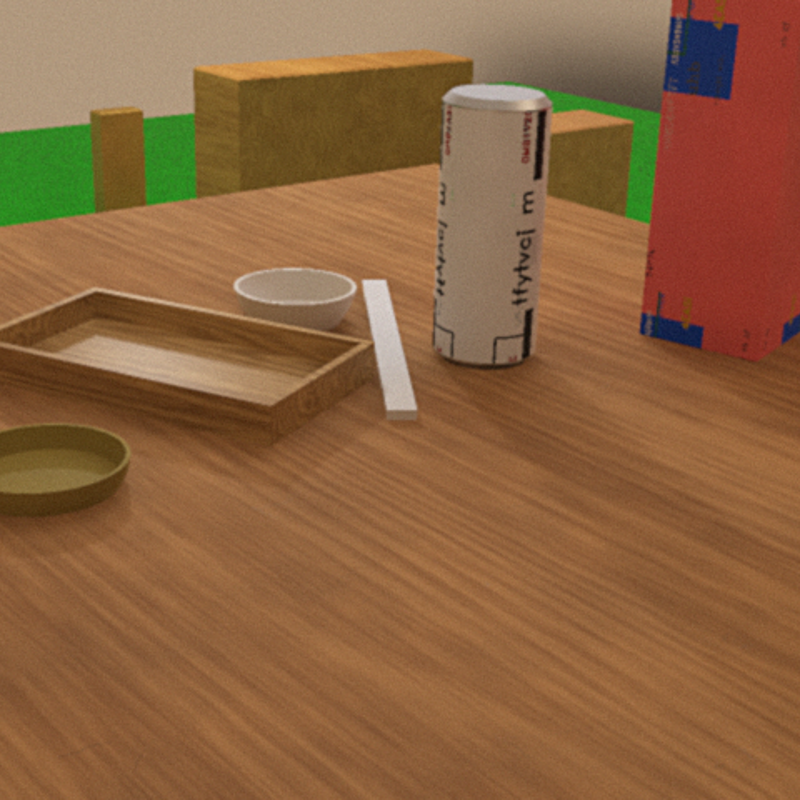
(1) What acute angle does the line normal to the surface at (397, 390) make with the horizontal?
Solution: 90 degrees
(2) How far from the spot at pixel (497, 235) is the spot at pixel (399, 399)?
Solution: 9.4 cm
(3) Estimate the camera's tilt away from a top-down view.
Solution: 68 degrees
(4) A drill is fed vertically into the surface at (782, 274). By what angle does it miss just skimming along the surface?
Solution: 0 degrees
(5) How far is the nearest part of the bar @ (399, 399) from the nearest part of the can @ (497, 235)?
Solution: 1.6 cm
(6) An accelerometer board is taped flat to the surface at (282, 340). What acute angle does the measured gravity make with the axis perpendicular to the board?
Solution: 90 degrees
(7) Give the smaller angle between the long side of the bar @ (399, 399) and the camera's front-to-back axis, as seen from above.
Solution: 5 degrees
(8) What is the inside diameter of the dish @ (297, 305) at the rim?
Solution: 6.1 cm
